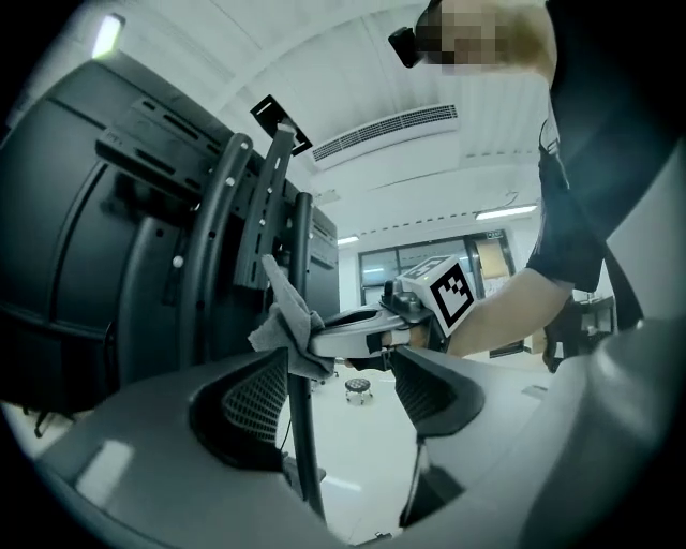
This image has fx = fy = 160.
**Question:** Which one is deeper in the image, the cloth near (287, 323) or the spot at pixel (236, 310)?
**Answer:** My answer is the spot at pixel (236, 310).

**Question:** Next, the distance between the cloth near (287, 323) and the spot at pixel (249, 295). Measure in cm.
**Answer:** Straight line: 23.9 centimetres.

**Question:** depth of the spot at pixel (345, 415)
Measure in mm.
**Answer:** Close to 1490 millimetres.

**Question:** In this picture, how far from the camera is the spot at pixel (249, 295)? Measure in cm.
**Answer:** Close to 32.8 centimetres.

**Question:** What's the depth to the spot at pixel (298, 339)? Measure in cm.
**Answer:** Close to 14.7 centimetres.

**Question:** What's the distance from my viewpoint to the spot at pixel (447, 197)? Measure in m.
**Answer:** Estimated at 2.414 metres.

